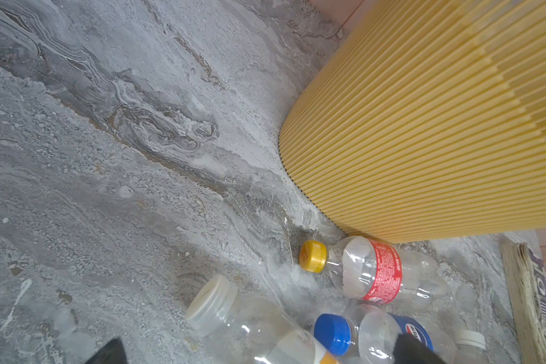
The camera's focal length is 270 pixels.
up-down alignment to the yellow lattice bin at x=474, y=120, tool frame - 5.2 centimetres up
the yellow lattice bin lateral side relative to the gripper - right
axial distance tip to the yellow lattice bin - 10.5 centimetres
